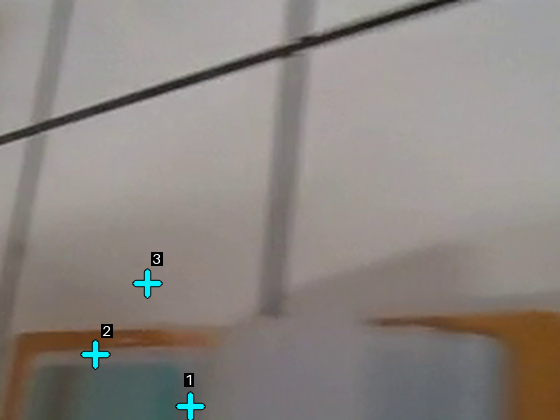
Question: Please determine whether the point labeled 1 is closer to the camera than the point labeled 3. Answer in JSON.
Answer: {"answer": true}

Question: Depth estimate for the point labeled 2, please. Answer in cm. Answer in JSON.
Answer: {"answer_cm": 22}

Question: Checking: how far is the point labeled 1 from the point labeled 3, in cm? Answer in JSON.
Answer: {"answer_cm": 5}

